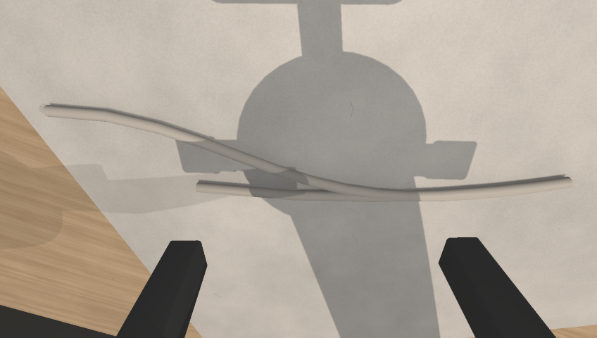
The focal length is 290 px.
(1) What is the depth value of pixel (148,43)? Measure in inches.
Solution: 4.5 in
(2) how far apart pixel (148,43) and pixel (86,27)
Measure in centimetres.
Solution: 2.3 cm
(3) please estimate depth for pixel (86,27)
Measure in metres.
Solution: 0.112 m
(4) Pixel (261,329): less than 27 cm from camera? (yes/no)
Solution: Yes
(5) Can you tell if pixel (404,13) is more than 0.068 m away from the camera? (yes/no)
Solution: Yes
